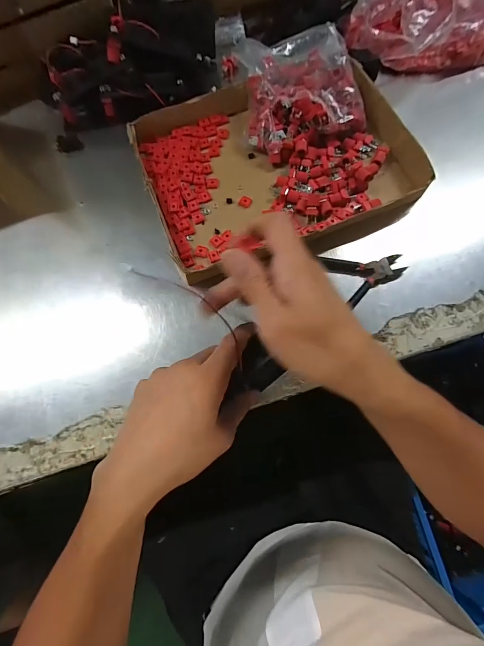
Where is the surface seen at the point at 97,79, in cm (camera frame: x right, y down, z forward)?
(-18.9, -31.6, 42.7)

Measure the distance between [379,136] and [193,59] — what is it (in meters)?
0.259

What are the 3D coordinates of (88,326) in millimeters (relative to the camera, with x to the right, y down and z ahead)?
(-173, 4, 370)

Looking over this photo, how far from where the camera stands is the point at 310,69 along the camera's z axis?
39.5 cm

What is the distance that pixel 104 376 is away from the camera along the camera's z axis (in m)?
0.353

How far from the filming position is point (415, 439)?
0.237m

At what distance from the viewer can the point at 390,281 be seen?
1.202ft

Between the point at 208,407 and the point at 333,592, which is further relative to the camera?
the point at 333,592

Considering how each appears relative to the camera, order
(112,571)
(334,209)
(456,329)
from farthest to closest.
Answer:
(334,209) > (456,329) > (112,571)

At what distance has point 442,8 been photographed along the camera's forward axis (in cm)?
40.5

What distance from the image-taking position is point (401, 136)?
1.300 ft

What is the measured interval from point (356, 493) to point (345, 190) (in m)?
0.437

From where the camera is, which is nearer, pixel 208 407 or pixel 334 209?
pixel 208 407

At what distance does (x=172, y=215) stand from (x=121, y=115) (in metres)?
0.185

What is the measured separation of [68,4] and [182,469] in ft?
1.930

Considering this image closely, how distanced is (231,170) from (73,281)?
0.240m

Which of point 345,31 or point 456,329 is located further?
point 345,31

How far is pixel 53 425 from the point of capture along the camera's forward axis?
33.5 centimetres

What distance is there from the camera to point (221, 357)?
249 mm

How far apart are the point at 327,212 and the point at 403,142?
131 mm

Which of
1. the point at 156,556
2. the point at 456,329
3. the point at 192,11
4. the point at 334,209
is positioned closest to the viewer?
the point at 456,329

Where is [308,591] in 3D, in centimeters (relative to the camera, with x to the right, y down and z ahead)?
(6.2, 24.9, 30.4)

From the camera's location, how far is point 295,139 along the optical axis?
401mm
